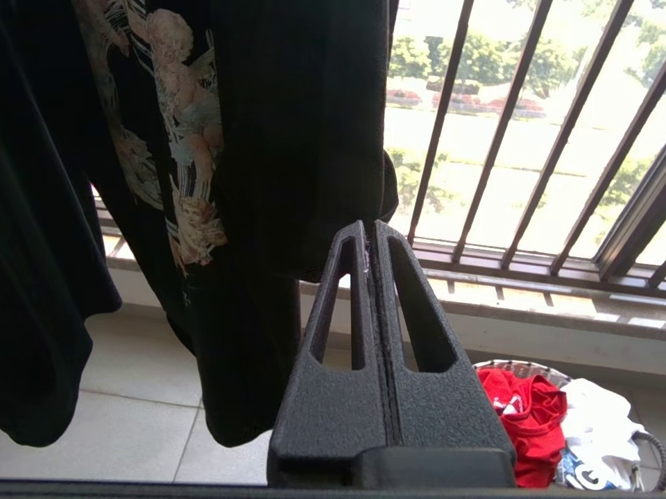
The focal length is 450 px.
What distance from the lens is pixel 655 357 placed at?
1196 mm

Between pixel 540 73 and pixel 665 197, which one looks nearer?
pixel 540 73

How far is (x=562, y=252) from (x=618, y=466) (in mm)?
498

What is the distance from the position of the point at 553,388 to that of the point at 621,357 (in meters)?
0.489

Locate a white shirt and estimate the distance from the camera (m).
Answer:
(598,416), 0.831 m

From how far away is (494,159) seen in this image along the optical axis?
95.4 centimetres

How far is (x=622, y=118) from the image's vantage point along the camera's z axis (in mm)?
891

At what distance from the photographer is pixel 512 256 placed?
1118mm

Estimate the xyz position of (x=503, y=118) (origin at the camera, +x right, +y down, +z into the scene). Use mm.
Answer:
(335, -259, 897)

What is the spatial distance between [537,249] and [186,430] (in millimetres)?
1006

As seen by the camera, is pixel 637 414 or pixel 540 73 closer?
pixel 540 73

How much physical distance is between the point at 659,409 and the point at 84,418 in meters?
1.543

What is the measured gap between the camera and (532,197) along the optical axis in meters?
1.008

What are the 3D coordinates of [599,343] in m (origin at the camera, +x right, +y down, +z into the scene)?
(0.694, 0.246, 1.176)

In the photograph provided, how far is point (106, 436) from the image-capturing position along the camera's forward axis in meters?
1.091

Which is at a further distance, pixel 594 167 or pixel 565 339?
pixel 565 339

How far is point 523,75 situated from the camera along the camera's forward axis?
2.743 ft

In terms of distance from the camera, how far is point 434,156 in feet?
3.162
